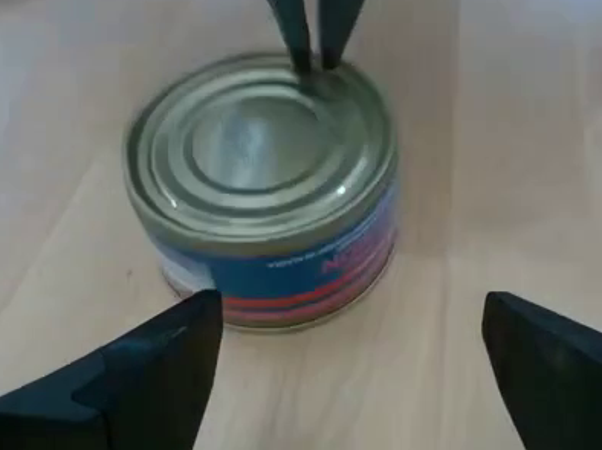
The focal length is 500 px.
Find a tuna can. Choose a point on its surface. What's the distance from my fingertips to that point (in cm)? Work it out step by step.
Where the fingertips would meet: pixel (340, 314), depth ≈ 11.0 cm
Tuna can: pixel (262, 156), depth ≈ 13.2 cm
Ahead = object depth − fingertip depth = 13.2 − 11.0 = 2.2 cm
Right of the fingertips ≈ -1.9 cm
Down from the fingertips ≈ -3.8 cm
Straight-line distance = √(ahead² + right² + down²) = √(2.2² + (-1.9)² + (-3.8)²) = 4.8 cm
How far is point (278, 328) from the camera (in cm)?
14.9
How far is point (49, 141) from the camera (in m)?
0.207
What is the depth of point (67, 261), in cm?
17.0
